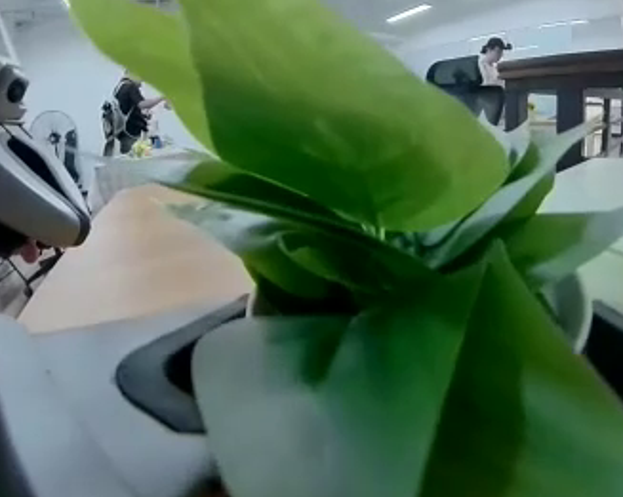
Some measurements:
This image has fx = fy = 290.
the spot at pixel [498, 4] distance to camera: 315 centimeters
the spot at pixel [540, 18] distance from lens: 269 centimeters
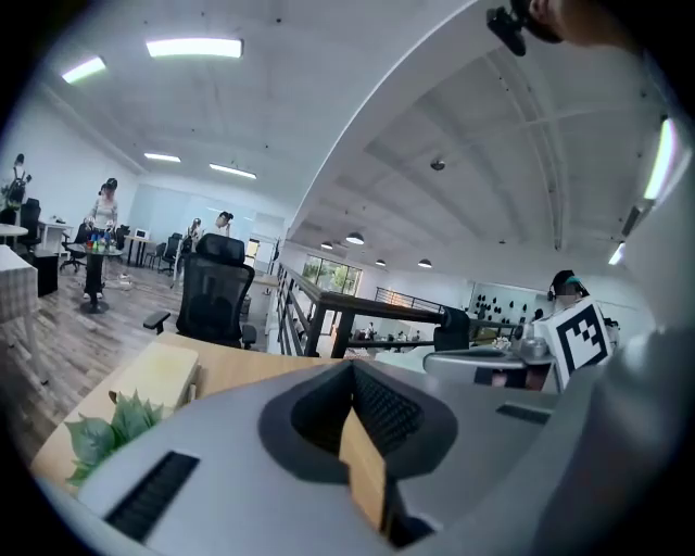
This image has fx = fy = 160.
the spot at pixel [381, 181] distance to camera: 366 centimeters
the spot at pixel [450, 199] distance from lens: 349 centimeters
